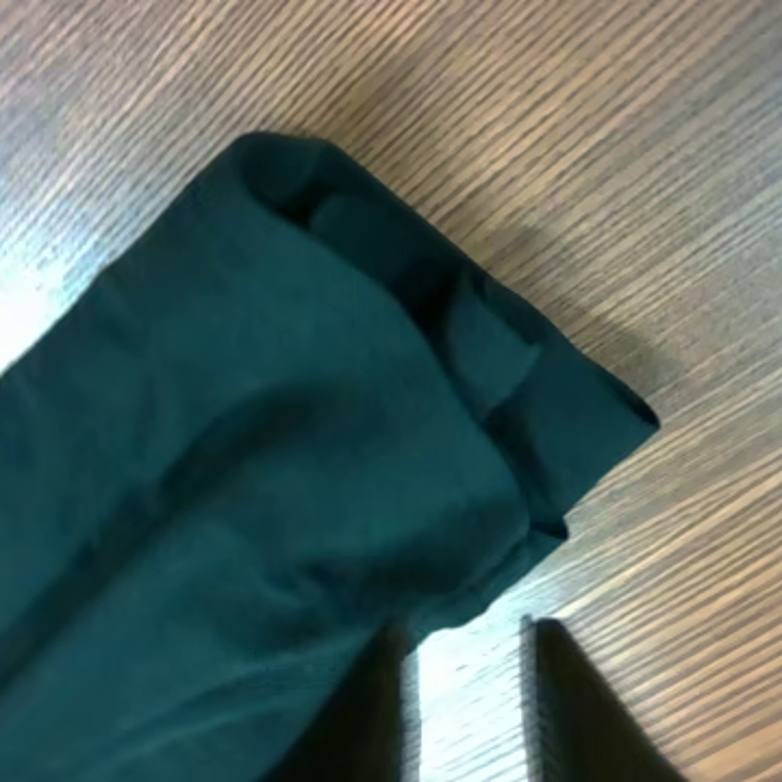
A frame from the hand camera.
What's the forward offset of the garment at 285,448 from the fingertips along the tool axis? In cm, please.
11.6 centimeters or so.
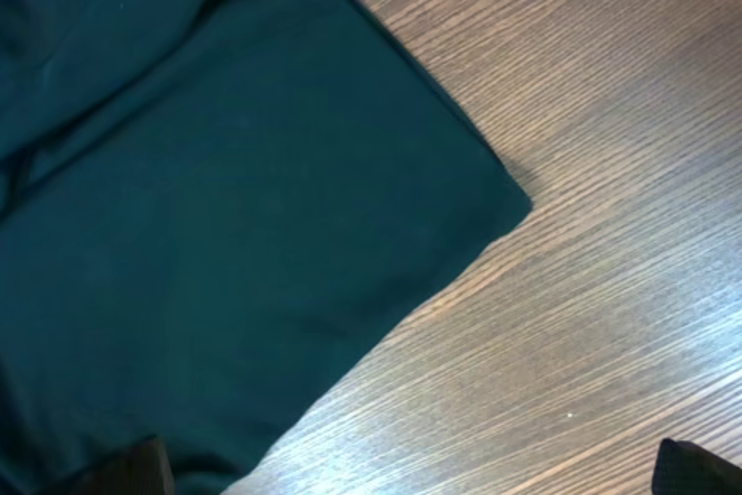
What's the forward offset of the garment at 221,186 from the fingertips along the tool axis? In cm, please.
19.0 centimeters or so.
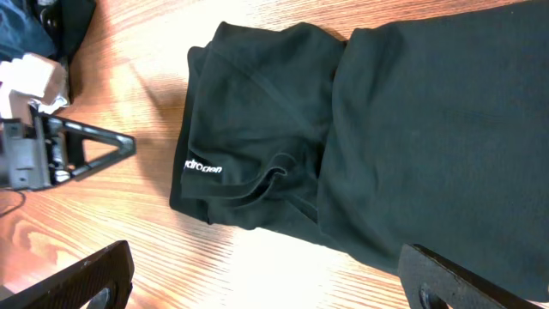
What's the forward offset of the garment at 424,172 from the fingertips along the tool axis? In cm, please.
10.4 centimeters or so.
